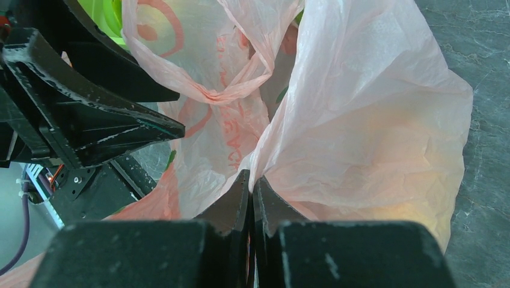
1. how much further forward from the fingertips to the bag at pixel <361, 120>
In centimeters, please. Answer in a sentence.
To be level with the bag at pixel <361, 120>, the gripper must still advance 7.0 centimeters.
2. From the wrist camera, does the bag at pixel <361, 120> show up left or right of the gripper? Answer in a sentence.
From the hand's current position, the bag at pixel <361, 120> is to the right.
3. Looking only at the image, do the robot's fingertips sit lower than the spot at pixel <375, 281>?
No.
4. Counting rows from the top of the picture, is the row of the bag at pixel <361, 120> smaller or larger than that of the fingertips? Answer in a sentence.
The row number is smaller for the bag at pixel <361, 120>.
